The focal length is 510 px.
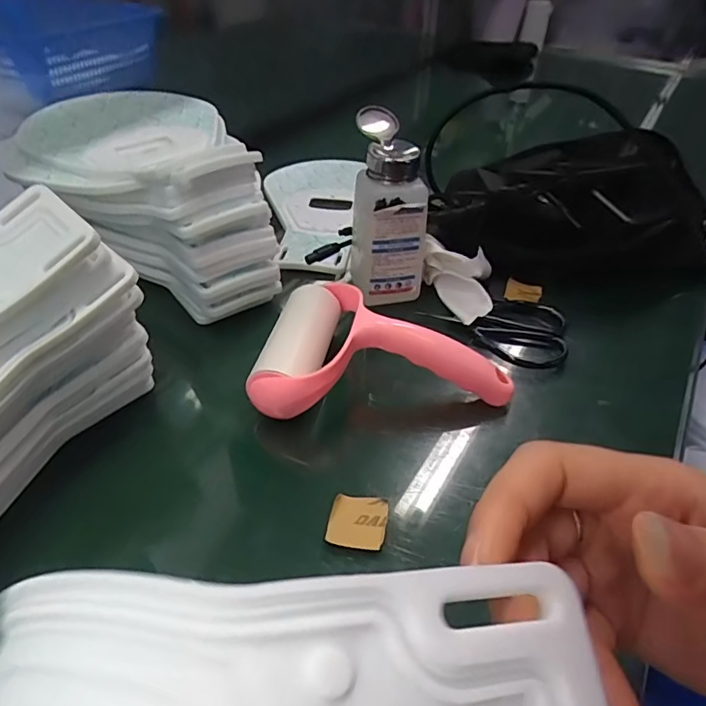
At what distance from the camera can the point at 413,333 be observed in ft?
1.145

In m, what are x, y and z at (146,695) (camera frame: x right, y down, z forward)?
(-0.033, 0.055, 0.083)

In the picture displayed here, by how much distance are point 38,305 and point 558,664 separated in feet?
0.876

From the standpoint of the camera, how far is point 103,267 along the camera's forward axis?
0.275m

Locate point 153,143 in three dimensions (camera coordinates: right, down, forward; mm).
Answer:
(-177, -186, 457)

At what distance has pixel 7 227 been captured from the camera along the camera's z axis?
28.2cm

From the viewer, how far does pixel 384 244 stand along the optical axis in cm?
40.7

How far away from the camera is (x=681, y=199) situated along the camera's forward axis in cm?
46.9

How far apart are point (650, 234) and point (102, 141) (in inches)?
19.51

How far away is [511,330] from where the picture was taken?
42.5cm

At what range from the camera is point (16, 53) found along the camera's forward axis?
692 millimetres

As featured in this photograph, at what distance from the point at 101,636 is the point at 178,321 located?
1.350 feet

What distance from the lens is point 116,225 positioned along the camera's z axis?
16.80 inches

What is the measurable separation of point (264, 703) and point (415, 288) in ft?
1.257

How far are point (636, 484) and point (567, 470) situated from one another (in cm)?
2.0

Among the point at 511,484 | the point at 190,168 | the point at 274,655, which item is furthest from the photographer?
the point at 190,168

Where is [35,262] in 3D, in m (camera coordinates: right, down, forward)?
(-0.162, -0.046, 0.262)

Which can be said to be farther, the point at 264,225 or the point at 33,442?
the point at 264,225

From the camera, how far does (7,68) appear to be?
69.4 cm

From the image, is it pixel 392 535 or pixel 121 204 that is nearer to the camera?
pixel 392 535

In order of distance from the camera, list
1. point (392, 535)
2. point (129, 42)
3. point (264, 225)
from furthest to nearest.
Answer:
point (129, 42)
point (264, 225)
point (392, 535)

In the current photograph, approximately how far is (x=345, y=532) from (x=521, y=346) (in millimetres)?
220

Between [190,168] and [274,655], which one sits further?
[190,168]
